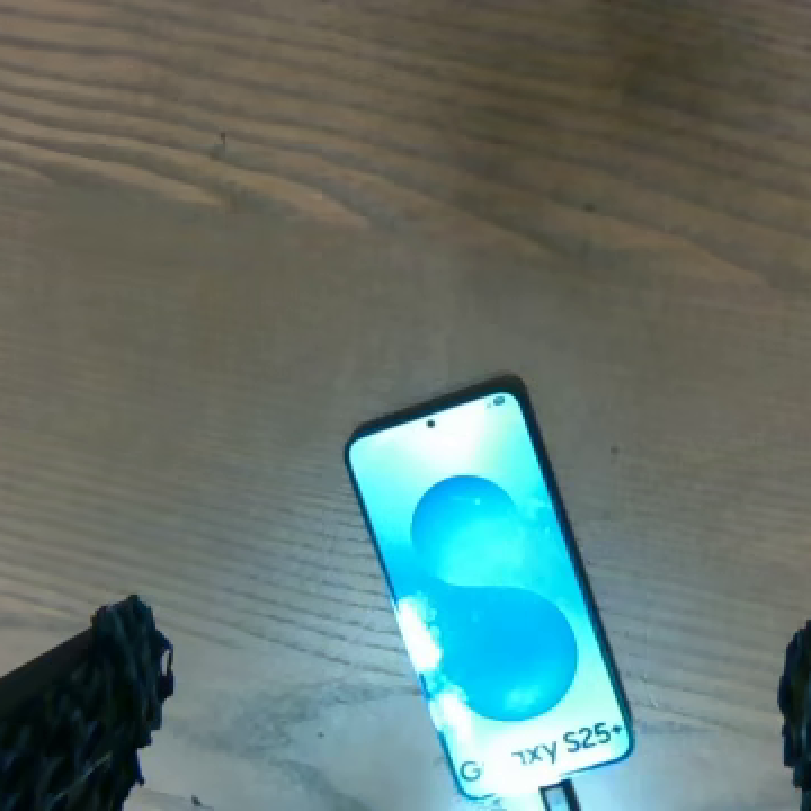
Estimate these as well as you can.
What advance is still needed to bring the fingertips level with the phone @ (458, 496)? [centimeters] Return JSON. -> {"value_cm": 17.4}
Measure the sideways offset of the phone from the jaws. [centimeters] Return JSON. Use signs: + is left. -> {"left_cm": 0.5}
